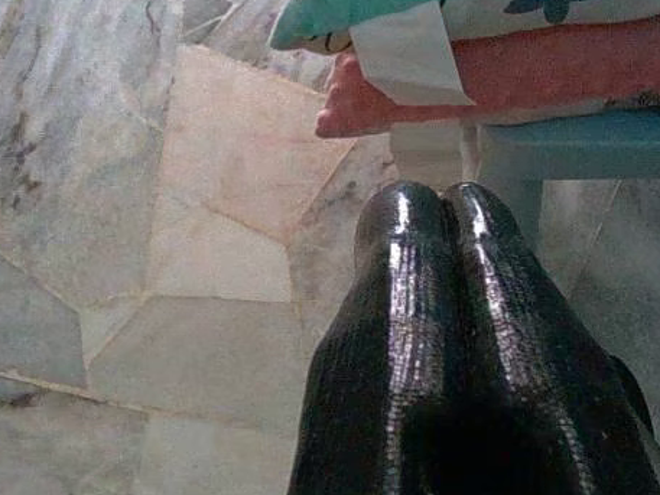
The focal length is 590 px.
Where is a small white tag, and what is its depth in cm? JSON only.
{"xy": [402, 48], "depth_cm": 28.9}
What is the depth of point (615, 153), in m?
0.371
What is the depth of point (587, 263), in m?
0.649
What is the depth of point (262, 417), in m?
0.617
